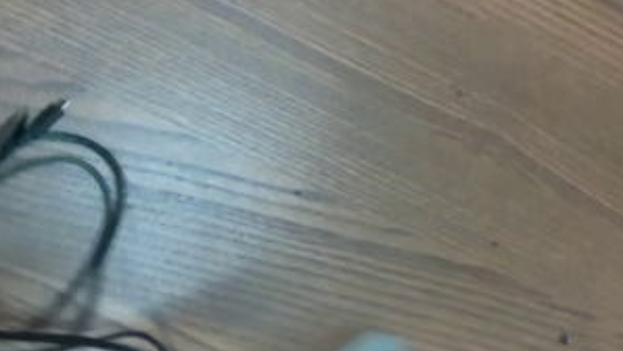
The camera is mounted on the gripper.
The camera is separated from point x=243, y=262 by 46.3 cm.
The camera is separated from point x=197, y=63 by 45.8 cm.
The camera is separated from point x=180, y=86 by 45.2 cm.
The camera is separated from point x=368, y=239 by 50.3 cm.
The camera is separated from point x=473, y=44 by 55.1 cm.
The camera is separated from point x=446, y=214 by 53.2 cm.
